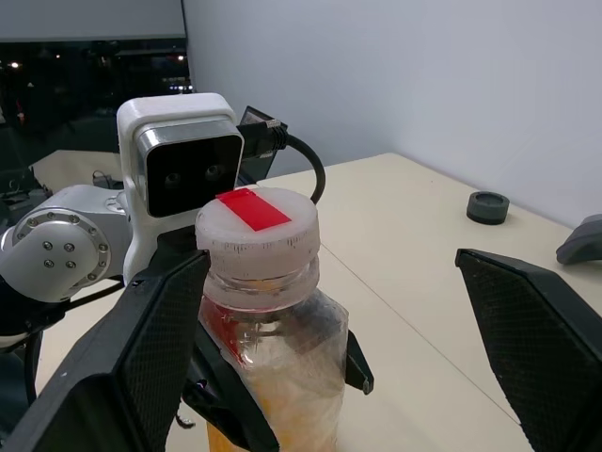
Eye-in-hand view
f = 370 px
- What depth does the camera see the white cap at [256, 242] at?
- About 11.1cm.
- depth from camera for the point at [569, 253]
- About 46.7cm.
- whether the point at [176, 131] is farther from the viewer than the point at [465, 212]
True or false?
- False.
- Give the depth of the point at [560, 392] relative to the camera.
- About 6.4cm.
- The point at [261, 234] further away than the point at [531, 313]? True or false?
- True.
- Where along the depth axis is the point at [213, 402], counting from the camera?
- About 11.5cm.
- What's the straight distance from the point at [213, 402] over to the white cap at [256, 242]?
- About 5.2cm.
